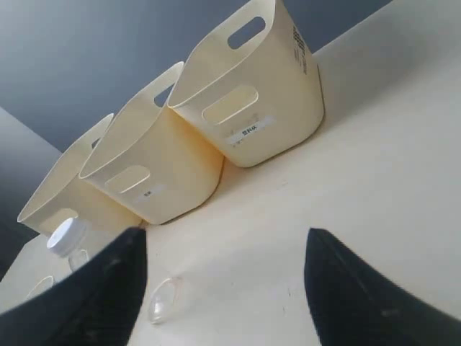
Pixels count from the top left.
Aligning the TCP with the bottle at column 63, row 234 requires a shift to the left.
Projected onto the approach axis, the distance from the fingertips to the bottle at column 63, row 234 comes to 20.6 cm.
